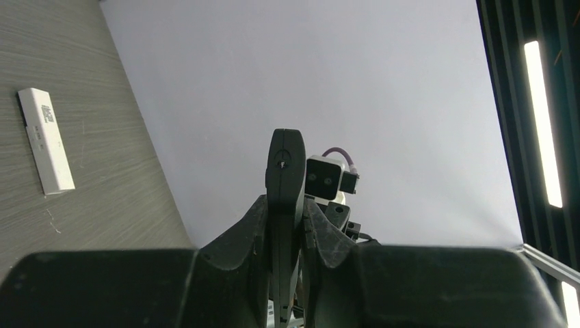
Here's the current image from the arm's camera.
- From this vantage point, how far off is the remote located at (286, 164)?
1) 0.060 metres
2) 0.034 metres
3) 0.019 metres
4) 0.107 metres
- 4
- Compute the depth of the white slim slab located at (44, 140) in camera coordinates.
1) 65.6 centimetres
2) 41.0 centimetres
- 2
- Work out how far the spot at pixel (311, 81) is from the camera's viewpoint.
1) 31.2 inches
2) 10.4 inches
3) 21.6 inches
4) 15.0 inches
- 1
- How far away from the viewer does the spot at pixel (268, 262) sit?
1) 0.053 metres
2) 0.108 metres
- 2
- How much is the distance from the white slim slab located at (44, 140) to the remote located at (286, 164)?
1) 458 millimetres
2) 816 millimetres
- 1
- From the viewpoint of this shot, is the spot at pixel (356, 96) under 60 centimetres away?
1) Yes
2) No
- 2
